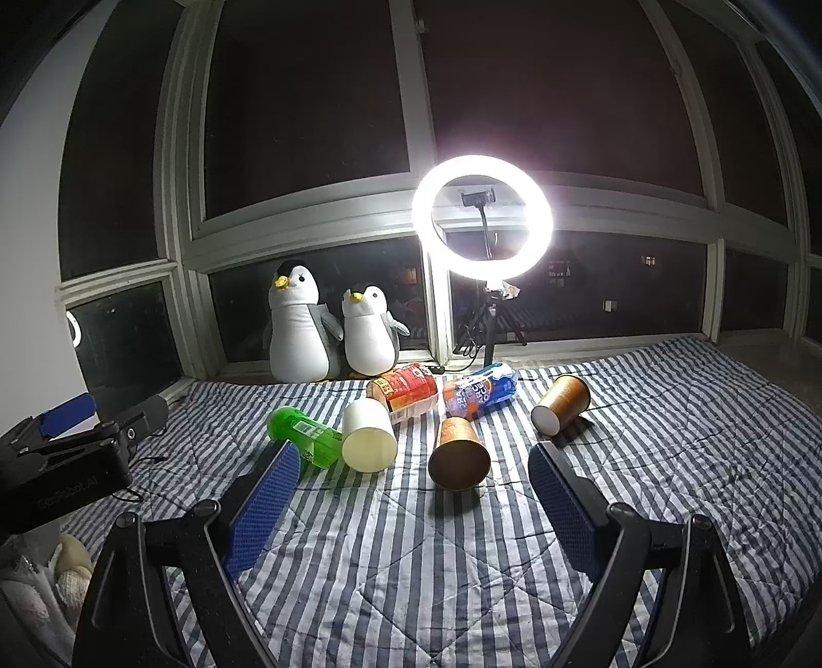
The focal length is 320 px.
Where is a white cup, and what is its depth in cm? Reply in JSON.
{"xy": [369, 441], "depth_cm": 40.1}
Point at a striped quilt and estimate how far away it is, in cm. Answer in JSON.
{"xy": [378, 569], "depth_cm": 26.4}
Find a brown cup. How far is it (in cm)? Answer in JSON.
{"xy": [461, 460], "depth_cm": 35.7}
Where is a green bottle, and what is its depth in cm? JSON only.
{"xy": [318, 444], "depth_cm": 41.3}
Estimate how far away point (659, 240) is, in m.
0.659
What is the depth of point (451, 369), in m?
0.747
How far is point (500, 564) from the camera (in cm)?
25.3
